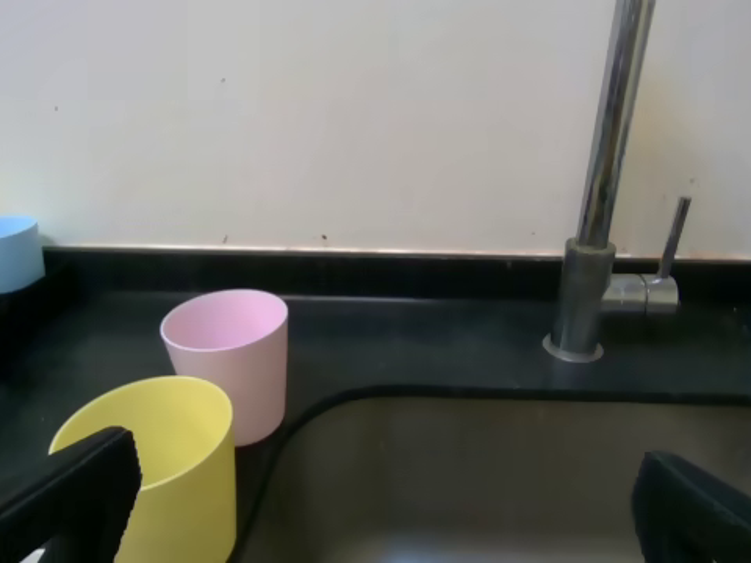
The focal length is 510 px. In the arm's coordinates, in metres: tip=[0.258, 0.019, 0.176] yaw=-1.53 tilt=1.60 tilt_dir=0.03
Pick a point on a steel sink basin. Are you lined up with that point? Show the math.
Steel sink basin: at (513, 471)
Where the gripper would land if it went straight down: below the image
Error right in the image ≈ 0.076 m
Error up in the image ≈ 0.184 m
Image right, in the arm's axes = (cos(yaw), sin(yaw)) = (cos(-1.53), sin(-1.53)) = (0.041, -0.999)
Image up, in the arm's axes = (-sin(yaw), cos(yaw)) = (0.999, 0.041)
Move = error right × image right + error up × image up = 0.076 × (0.041, -0.999) + 0.184 × (0.999, 0.041) = (0.187, -0.068) m
New position = tip + move = (0.258, 0.019) + (0.187, -0.068) = (0.445, -0.049) m
Distance to move = √(0.187² + (-0.068)²) = 0.199 m
Lined up (within 0.02 m)? 0.199 ≥ 0.02, so no
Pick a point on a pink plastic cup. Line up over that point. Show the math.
Pink plastic cup: at (226, 360)
Where the gripper would land if it went straight down: below the image
Error right in the image ≈ -0.096 m
Error up in the image ≈ 0.166 m
Image right, in the arm's axes = (cos(yaw), sin(yaw)) = (cos(-1.53), sin(-1.53)) = (0.041, -0.999)
Image up, in the arm's axes = (-sin(yaw), cos(yaw)) = (0.999, 0.041)
Move = error right × image right + error up × image up = -0.096 × (0.041, -0.999) + 0.166 × (0.999, 0.041) = (0.162, 0.103) m
New position = tip + move = (0.258, 0.019) + (0.162, 0.103) = (0.420, 0.122) m
Distance to move = √(0.162² + 0.103²) = 0.192 m
Lined up before moving (within 0.02 m)? 0.192 ≥ 0.02, so no
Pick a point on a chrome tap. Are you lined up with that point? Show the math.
Chrome tap: at (604, 190)
Where the gripper would land if it went straight down: below the image
Error right in the image ≈ 0.154 m
Error up in the image ≈ 0.295 m
Image right, in the arm's axes = (cos(yaw), sin(yaw)) = (cos(-1.53), sin(-1.53)) = (0.041, -0.999)
Image up, in the arm's axes = (-sin(yaw), cos(yaw)) = (0.999, 0.041)
Move = error right × image right + error up × image up = 0.154 × (0.041, -0.999) + 0.295 × (0.999, 0.041) = (0.301, -0.142) m
New position = tip + move = (0.258, 0.019) + (0.301, -0.142) = (0.559, -0.123) m
Distance to move = √(0.301² + (-0.142)²) = 0.333 m
Lined up (within 0.02 m)? 0.333 ≥ 0.02, so no
